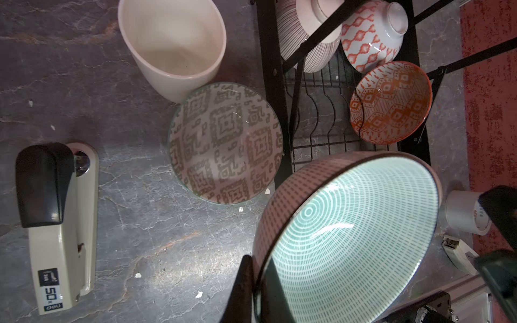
Relative to the stapler, is steering to the left a move toward or away from it?
Toward.
If the stapler were pushed directly toward the centre of the photo, which way would it move in the image, left or right?
Right.
